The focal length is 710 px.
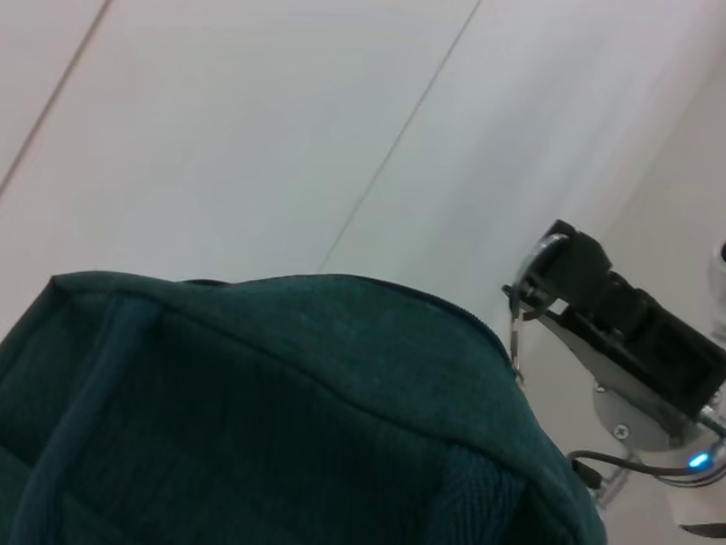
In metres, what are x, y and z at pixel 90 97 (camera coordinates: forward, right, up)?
(0.444, -0.167, 0.108)

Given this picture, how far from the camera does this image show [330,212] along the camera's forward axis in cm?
71.2

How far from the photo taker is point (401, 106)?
717 millimetres

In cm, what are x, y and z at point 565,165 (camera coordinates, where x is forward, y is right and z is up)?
(119.0, 33.3, 17.6)

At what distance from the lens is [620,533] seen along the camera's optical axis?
5.237 ft

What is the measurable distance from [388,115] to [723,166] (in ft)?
3.92

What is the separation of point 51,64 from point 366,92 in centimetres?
30.8

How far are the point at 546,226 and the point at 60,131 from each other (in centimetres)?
97.6

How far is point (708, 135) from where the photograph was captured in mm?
1629

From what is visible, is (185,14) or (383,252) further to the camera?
(383,252)

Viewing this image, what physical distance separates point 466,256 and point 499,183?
117 millimetres

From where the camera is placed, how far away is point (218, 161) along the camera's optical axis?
0.56 m

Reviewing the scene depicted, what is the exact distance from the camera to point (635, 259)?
1.67 metres

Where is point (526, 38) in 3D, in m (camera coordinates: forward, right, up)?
(0.851, 0.192, 0.275)

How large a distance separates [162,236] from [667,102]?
4.112 feet

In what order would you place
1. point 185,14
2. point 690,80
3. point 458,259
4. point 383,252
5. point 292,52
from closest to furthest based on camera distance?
point 185,14, point 292,52, point 383,252, point 458,259, point 690,80

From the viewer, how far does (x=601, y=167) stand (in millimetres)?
1354

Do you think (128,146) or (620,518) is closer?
(128,146)

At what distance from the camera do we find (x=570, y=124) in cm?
110.9

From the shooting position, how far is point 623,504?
1.60 m

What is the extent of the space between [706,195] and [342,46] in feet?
4.23

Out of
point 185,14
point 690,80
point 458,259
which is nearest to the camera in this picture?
point 185,14

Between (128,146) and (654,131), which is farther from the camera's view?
(654,131)
